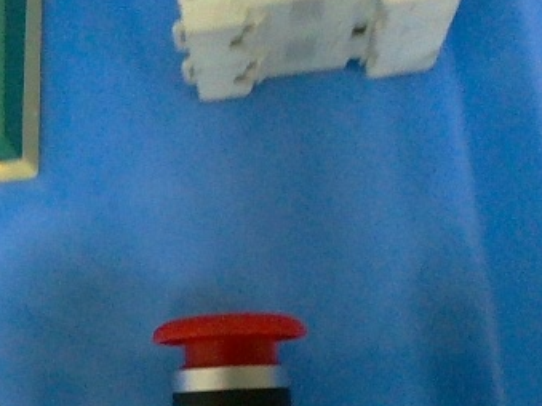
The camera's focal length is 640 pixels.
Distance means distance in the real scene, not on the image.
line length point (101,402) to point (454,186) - 11.9 centimeters.
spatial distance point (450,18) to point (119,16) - 10.3 centimeters.
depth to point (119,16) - 21.5 centimeters.
